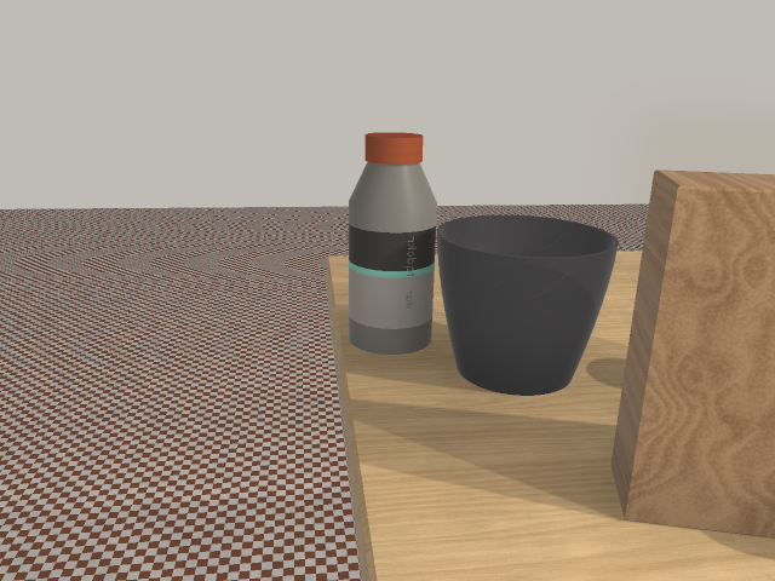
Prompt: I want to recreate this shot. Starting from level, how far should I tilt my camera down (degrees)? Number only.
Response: 19

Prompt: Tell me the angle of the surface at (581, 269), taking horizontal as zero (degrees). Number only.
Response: 86

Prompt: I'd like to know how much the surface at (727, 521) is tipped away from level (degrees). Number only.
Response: 90

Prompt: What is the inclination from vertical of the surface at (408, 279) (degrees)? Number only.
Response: 0

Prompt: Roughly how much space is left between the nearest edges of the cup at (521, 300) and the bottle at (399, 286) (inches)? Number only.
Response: 0.3

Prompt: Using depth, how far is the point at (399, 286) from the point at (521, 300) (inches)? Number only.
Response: 3.0

